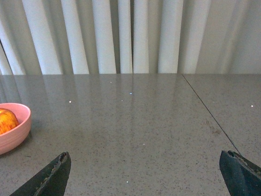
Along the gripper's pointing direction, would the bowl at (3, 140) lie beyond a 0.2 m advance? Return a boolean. false
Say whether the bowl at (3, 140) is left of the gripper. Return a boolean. true
